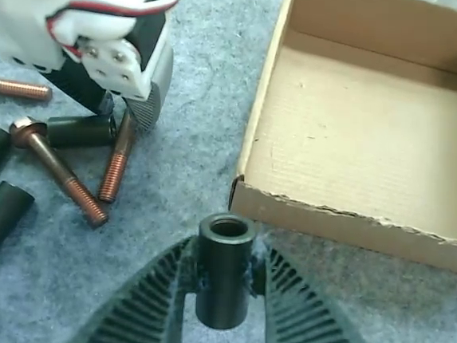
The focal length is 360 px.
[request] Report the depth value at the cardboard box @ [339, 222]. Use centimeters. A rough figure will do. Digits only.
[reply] 17
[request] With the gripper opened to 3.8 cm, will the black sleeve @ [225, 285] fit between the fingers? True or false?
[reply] True.
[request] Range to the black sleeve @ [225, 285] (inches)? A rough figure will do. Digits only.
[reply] 4
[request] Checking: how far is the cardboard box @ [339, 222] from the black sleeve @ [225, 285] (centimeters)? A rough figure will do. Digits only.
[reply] 8
